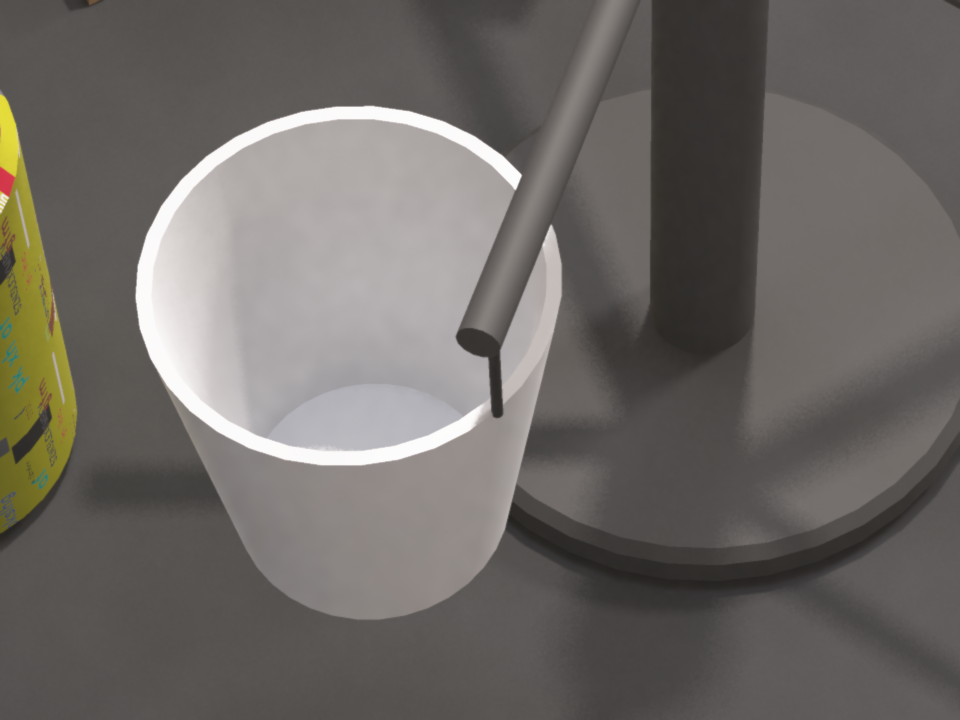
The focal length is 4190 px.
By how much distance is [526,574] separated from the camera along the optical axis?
1.020 m

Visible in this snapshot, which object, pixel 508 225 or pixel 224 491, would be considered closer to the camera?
pixel 508 225

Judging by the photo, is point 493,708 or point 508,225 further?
point 493,708

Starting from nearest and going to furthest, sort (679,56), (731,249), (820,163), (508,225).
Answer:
(508,225), (679,56), (731,249), (820,163)

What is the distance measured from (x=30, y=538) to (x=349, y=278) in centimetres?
17.6

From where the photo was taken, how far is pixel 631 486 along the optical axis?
40.00 inches

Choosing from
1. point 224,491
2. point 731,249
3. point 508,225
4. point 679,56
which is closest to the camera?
point 508,225

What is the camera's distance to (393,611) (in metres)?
0.885

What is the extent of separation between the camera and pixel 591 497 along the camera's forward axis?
1015 millimetres

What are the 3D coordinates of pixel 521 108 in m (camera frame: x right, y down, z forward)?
(0.011, -0.066, 1.092)

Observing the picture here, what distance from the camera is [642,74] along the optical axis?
3.599ft

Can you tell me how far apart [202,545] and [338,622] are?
0.132ft

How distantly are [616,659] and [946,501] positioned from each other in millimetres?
92

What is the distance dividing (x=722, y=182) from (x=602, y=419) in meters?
0.082

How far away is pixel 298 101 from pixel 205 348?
238 mm

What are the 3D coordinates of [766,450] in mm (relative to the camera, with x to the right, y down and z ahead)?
(70, 22, 1020)

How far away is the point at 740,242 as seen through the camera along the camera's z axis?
99.8cm

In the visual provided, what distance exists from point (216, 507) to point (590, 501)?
0.094 meters

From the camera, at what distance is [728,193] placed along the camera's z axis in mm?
976

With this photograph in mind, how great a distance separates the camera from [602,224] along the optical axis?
3.465ft

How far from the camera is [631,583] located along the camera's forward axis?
1.018 metres

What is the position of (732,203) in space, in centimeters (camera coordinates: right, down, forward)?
(5.9, -3.7, 98.1)
